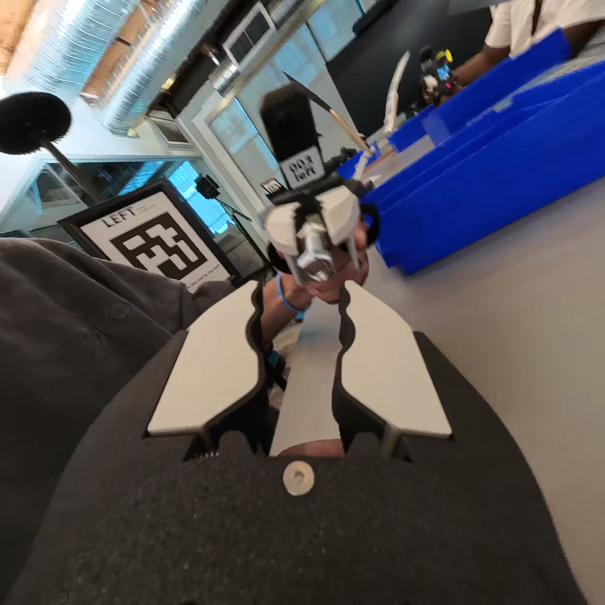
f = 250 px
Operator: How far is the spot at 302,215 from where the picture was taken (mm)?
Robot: 210 mm.
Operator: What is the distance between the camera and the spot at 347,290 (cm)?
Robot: 11.6 cm.
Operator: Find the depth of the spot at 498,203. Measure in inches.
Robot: 12.1 in.
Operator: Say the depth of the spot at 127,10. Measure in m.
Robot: 2.061 m.
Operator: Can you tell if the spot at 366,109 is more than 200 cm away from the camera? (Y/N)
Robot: Y.
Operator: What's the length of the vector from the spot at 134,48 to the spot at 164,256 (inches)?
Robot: 134.1 in.
